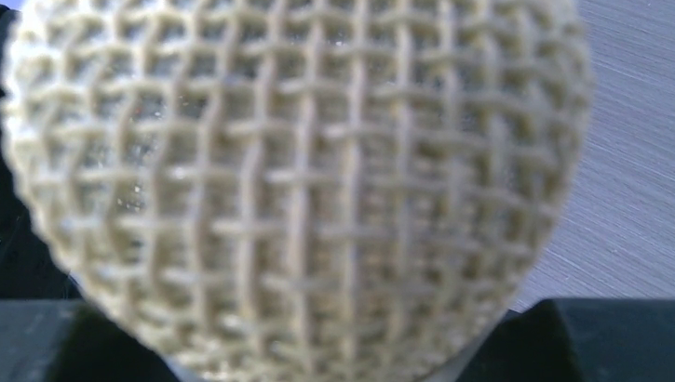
What is the Euclidean distance between the spot at (640, 127) and the spot at (11, 3) (millimetres)? No need to be exact. Write numbers in words.
=> Seven hundred twenty-nine millimetres
What's the spatial distance between the spot at (45, 306) and the spot at (606, 31) (millimetres)? No need to be exact. Write numbers in words.
=> Five hundred thirty-six millimetres
What's the range from the camera to the spot at (640, 127) (millimetres)? No need to be exact. Write numbers in words.
=> Three hundred eighty-three millimetres
the depth at the spot at (606, 31) (millimetres)? No need to be exact. Write numbers in words.
=> Four hundred twenty-eight millimetres
How far are the spot at (654, 163) and the spot at (610, 161) from each other (millimetres)? No need to be exact. Write numbers in words.
=> Thirty-seven millimetres
distance from camera to the spot at (11, 3) (millimetres)? No need to be exact. Write numbers in words.
=> Five hundred one millimetres
camera to the spot at (45, 306) distance pls
Give it in millimetres. No need to be exact. Write numbers in words.
=> Thirty-three millimetres
Tell me how far into the scene the spot at (610, 161) sits, measured from the camera. Give it in millimetres. No need to be exact. Write numbers in words.
=> Three hundred seventy-five millimetres
